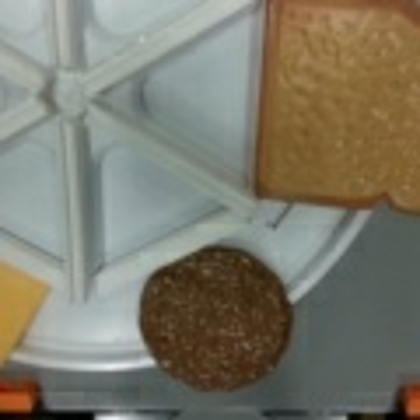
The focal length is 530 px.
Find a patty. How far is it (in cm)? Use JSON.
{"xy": [211, 320], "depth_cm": 25.3}
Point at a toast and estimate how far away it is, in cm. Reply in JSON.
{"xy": [341, 113], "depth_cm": 20.6}
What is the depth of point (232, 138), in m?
0.228
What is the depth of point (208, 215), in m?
0.239
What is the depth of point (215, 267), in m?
0.247
